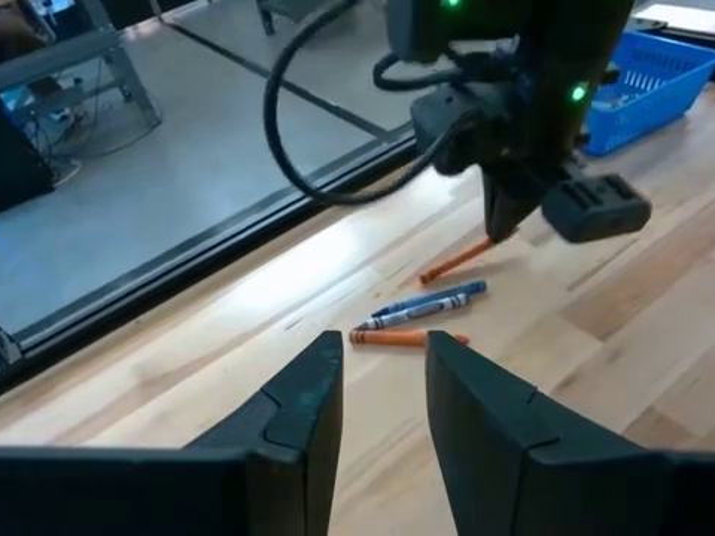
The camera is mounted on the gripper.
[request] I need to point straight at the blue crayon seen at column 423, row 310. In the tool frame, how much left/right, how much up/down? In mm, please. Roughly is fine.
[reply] Right: 49 mm, down: 98 mm.
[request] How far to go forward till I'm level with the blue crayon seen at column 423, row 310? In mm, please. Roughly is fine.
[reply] 239 mm.
